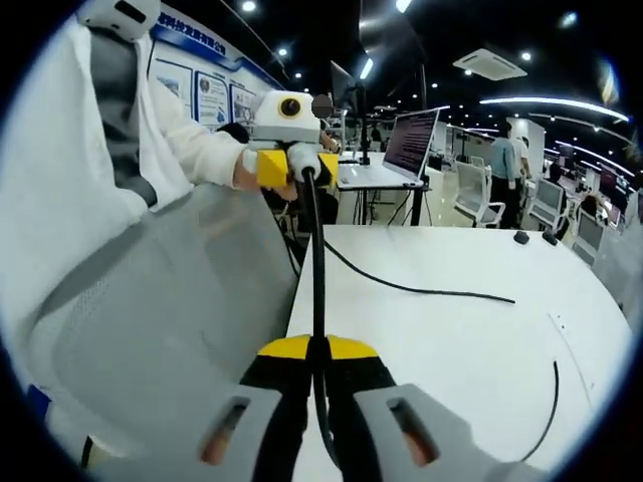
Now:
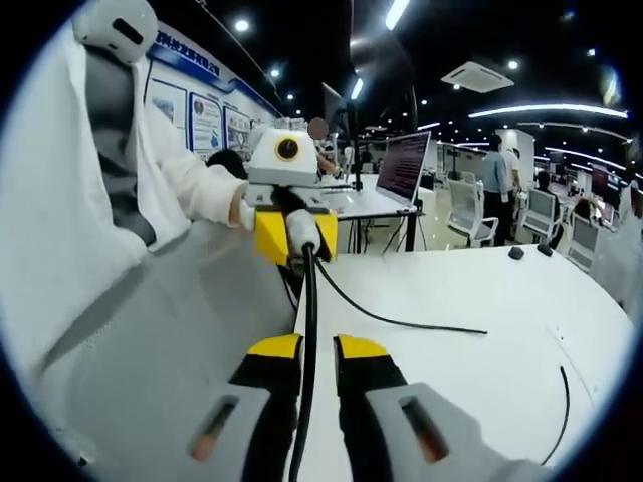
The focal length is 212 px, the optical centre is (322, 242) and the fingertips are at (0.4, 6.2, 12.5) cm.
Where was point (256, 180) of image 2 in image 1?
[260, 137]
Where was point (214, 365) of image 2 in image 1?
[213, 330]
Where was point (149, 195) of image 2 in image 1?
[151, 159]
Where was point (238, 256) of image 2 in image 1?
[242, 220]
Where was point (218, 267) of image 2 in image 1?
[221, 231]
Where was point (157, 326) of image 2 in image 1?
[155, 285]
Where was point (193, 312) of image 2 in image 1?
[193, 273]
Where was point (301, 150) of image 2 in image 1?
[304, 108]
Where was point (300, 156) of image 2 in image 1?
[303, 114]
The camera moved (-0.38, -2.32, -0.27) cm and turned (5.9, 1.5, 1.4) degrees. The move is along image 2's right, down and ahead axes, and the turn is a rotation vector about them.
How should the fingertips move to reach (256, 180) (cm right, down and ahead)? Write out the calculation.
In image 1: (260, 137)
Lens distortion: too large to triangulate
Estimated depth ≈ 21.6 cm
Right of the camera ≈ -7.1 cm
Down from the camera ≈ -6.7 cm
From the fingertips = (right, down, depth) − fingertips = (-7.1, -6.7, 21.6) − (0.4, 6.2, 12.5) = (-7.5, -12.9, 9.1) cm
If I closed now, would that point be between the fingertips? no
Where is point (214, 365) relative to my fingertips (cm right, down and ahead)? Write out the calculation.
In image 1: (213, 330)
Lens distortion: too large to triangulate
Estimated depth ≈ 20.6 cm
Right of the camera ≈ -13.4 cm
Down from the camera ≈ 15.3 cm
From the fingertips = (right, down, depth) − fingertips = (-13.4, 15.3, 20.6) − (0.4, 6.2, 12.5) = (-13.8, 9.1, 8.1) cm
If I closed now, would that point be between the fingertips? no
